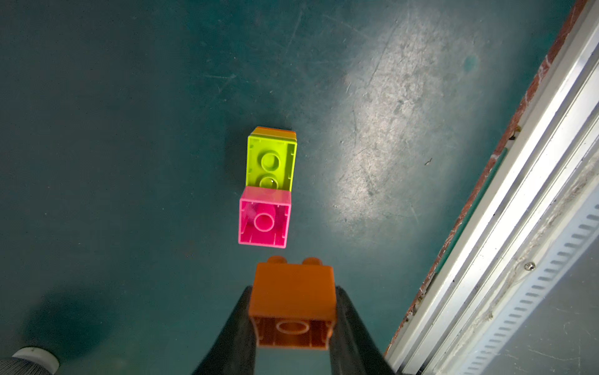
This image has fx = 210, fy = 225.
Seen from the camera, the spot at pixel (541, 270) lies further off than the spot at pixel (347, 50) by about 77 millimetres.
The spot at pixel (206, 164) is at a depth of 178 millimetres.
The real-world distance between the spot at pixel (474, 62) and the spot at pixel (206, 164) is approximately 225 millimetres.
